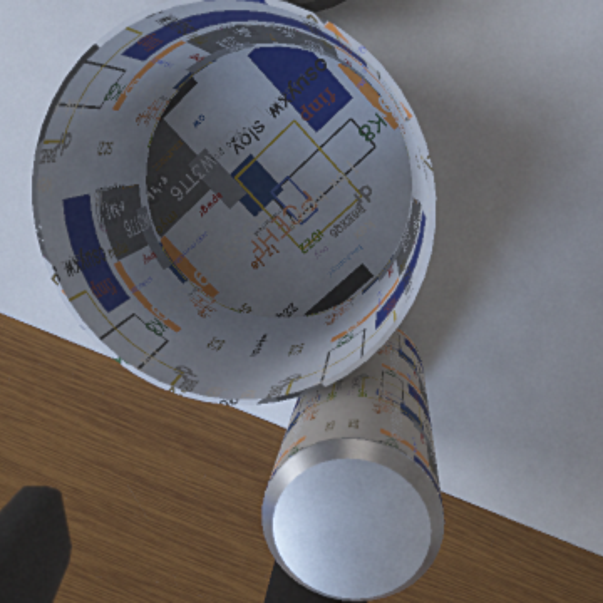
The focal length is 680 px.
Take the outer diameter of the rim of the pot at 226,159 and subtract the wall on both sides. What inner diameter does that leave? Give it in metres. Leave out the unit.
0.122
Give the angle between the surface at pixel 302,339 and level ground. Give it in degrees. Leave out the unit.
88
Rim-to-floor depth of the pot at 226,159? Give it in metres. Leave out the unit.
0.091
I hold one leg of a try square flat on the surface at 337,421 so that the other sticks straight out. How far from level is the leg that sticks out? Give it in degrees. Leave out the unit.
0
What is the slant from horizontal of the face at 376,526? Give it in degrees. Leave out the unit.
0
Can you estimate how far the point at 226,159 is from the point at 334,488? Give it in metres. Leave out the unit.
0.162
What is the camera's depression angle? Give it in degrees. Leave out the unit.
74
